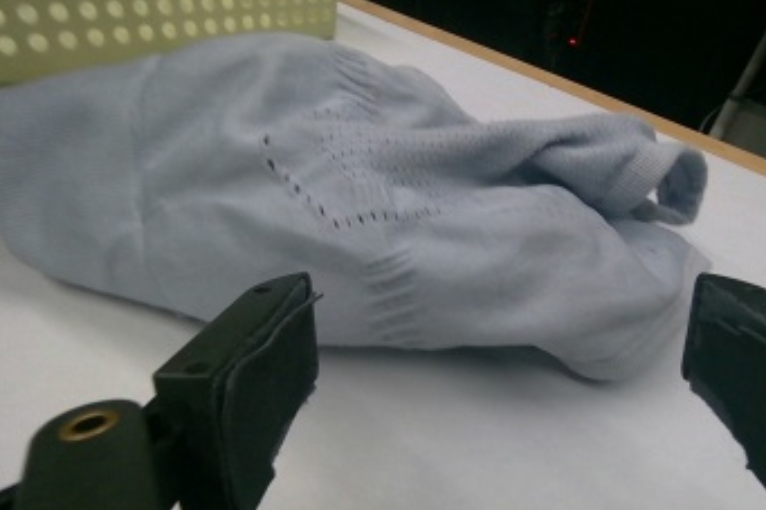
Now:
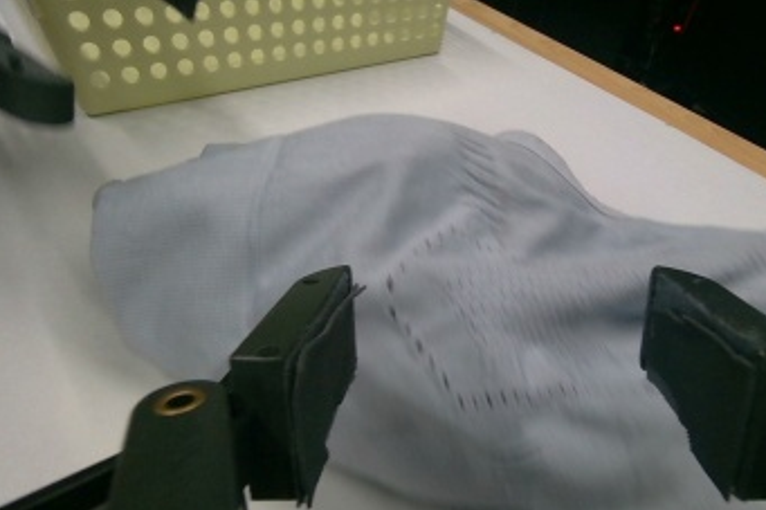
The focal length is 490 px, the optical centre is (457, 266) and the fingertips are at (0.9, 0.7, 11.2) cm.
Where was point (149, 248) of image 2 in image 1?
[30, 146]
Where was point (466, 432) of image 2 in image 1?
[343, 245]
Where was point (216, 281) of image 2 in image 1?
[103, 171]
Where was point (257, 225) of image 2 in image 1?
[139, 114]
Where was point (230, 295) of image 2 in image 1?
[118, 182]
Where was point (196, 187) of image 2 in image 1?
[76, 87]
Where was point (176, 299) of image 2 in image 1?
[62, 191]
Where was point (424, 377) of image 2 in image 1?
[303, 210]
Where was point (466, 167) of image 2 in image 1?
[340, 68]
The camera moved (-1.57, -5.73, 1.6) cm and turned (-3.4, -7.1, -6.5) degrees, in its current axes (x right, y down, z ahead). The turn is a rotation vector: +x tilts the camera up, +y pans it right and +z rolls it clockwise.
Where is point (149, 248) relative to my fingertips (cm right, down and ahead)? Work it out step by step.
Match in image 1: (30, 146)
Lens distortion: small
With the camera's turn undone = (30, 146) rotated by (3.4, 7.1, 6.5) degrees = (136, 86)
Parallax in y = 86 - 248 = -162 px
Pixels from centre = 86 - 266 = -180 px
Depth = (focal length × move down - pixels from centre × move ahead) / parallax = (490 × (-5.73) - (-180) × 1.6) / (-162) = (-2807.7 - (-288)) / (-162) = -2519.7 / (-162) = 15.6 cm
Right of the camera = (x - centre x) × depth / focal length = (149 - 457) × 15.6 / 490 = -9.8 cm
Down from the camera = (y - centre y) × depth / focal length = (248 - 266) × 15.6 / 490 = -0.6 cm
From the fingertips = (right, down, depth) - fingertips = (-9.8, -0.6, 15.6) - (0.9, 0.7, 11.2) = (-10.7, -1.3, 4.4) cm
Between the fingers? no
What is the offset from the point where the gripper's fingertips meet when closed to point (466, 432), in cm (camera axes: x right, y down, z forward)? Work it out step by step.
Match in image 1: (343, 245)
Lens distortion: small
With the camera's turn undone = (343, 245) rotated by (3.4, 7.1, 6.5) degrees = (410, 207)
Parallax in y = 207 - 432 = -225 px
Pixels from centre = 207 - 266 = -59 px
Depth = (focal length × move down - pixels from centre × move ahead) / parallax = (490 × (-5.73) - (-59) × 1.6) / (-225) = (-2807.7 - (-94.4)) / (-225) = -2713.3 / (-225) = 12.1 cm
Right of the camera = (x - centre x) × depth / focal length = (466 - 457) × 12.1 / 490 = 0.2 cm
Down from the camera = (y - centre y) × depth / focal length = (432 - 266) × 12.1 / 490 = 4.1 cm
From the fingertips = (right, down, depth) - fingertips = (0.2, 4.1, 12.1) - (0.9, 0.7, 11.2) = (-0.7, 3.4, 0.9) cm
Between the fingers? no
